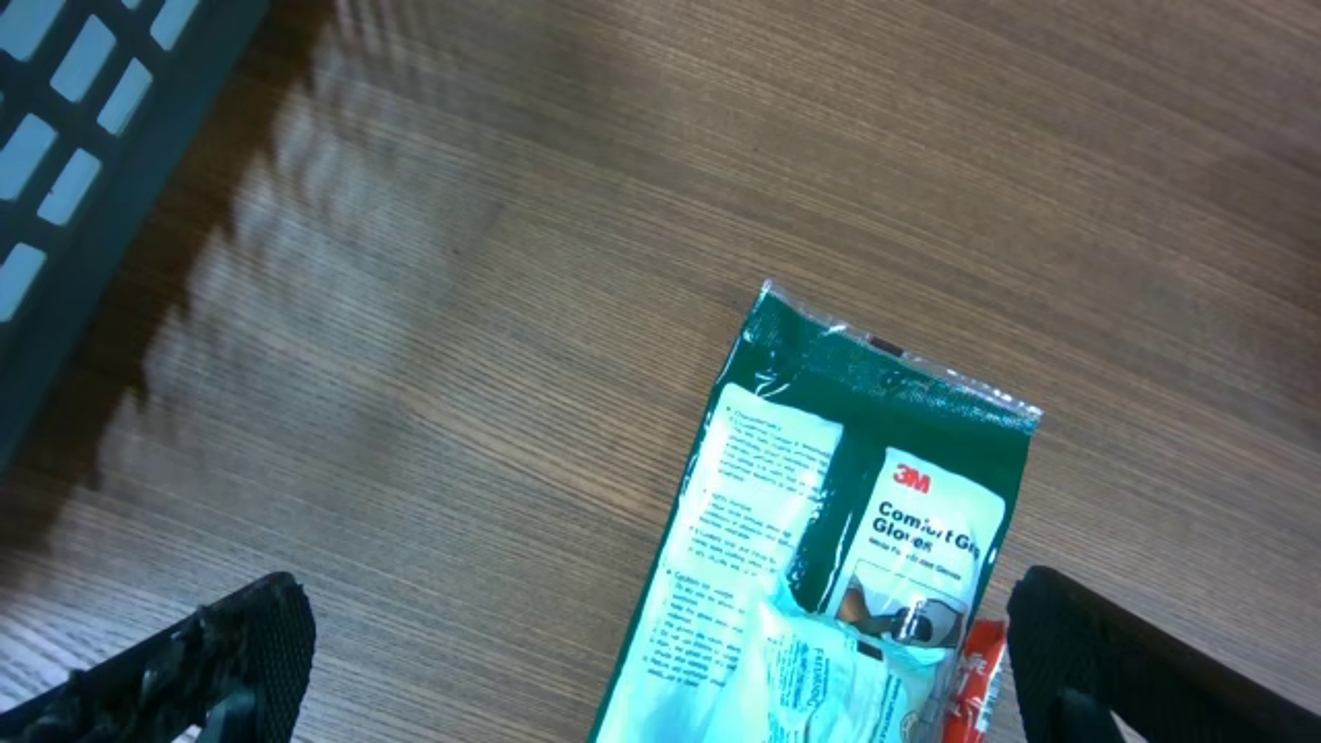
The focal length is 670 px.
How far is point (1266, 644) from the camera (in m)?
0.287
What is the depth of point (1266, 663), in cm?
28.6
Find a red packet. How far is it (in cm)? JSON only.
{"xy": [975, 682], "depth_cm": 25.0}
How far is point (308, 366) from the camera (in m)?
0.271
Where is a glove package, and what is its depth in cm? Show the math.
Position in the image: (764, 475)
Endpoints: (672, 510), (975, 618)
Size in the image = sqrt((975 - 672)**2 + (618 - 510)**2) = 322 px
Physical size ~ 12.8 cm
Depth = focal length * physical size / size in the image = 670 * 12.8 / 322 = 26.6 cm
